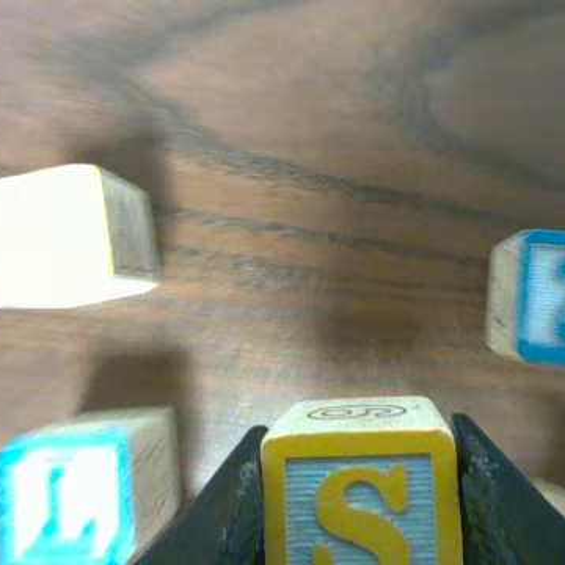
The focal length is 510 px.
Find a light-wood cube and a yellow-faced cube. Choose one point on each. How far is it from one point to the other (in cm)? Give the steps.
Light-wood cube: pixel (87, 492), depth ≈ 11.7 cm
Yellow-faced cube: pixel (358, 452), depth ≈ 7.8 cm
Difference in the image plane ≈ 6.6 cm
Depth difference = 11.7 - 7.8 = 3.9 cm
Distance = √(difference in the image plane² + depth difference²) = √(6.6² + 3.9²) = 7.7 cm
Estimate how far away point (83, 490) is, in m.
0.12
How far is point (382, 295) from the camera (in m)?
0.15
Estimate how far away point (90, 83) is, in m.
0.16
